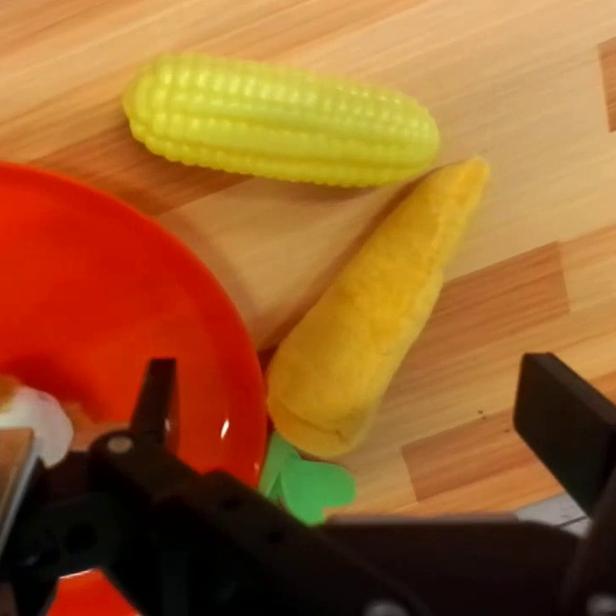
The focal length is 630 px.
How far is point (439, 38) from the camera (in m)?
0.192
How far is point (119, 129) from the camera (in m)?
0.196
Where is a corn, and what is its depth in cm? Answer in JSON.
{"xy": [239, 116], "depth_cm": 16.8}
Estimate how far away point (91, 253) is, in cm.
20.7
